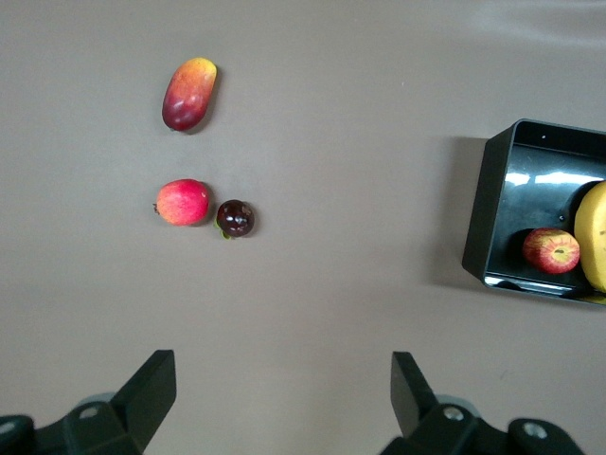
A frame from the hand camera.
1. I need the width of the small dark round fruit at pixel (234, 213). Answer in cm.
5.9
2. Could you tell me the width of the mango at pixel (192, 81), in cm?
6.4
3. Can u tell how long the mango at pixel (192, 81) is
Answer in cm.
11.7
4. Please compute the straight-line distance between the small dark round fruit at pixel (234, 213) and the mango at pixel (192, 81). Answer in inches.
8.4
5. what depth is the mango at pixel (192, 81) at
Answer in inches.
22.0
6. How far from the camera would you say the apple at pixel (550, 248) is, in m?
0.551
